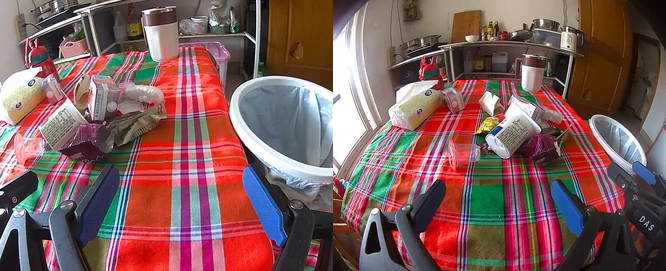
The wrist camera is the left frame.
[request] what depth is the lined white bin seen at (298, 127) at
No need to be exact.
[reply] 0.31 m
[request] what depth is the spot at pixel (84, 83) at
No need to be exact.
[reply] 0.31 m
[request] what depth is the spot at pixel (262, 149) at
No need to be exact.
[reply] 0.18 m
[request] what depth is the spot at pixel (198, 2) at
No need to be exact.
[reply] 1.12 m
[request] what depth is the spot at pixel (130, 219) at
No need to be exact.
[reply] 0.16 m
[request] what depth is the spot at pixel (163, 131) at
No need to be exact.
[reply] 0.24 m
